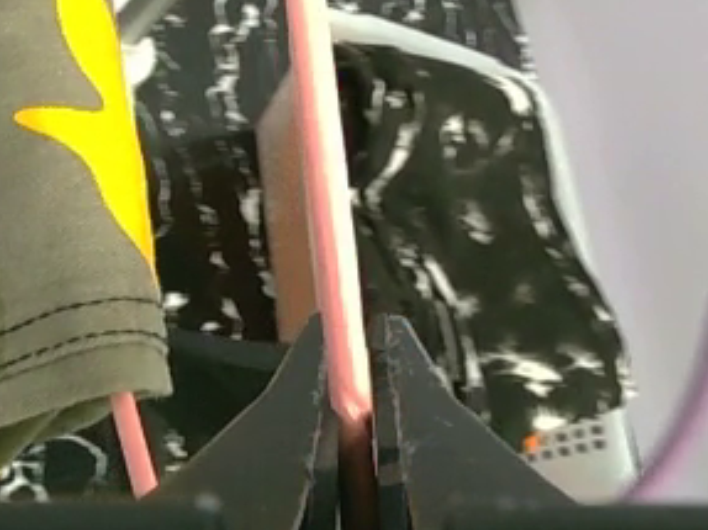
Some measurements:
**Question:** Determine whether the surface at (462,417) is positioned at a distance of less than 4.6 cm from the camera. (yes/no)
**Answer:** No.

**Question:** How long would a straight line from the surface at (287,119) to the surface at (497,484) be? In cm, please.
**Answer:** 58.0 cm.

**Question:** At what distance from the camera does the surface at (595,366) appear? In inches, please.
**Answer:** 26.2 in.

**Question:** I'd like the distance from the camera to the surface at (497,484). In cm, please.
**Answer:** 8.5 cm.

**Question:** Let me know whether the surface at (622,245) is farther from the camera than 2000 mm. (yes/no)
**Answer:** No.

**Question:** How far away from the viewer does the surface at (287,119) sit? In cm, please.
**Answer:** 65.0 cm.

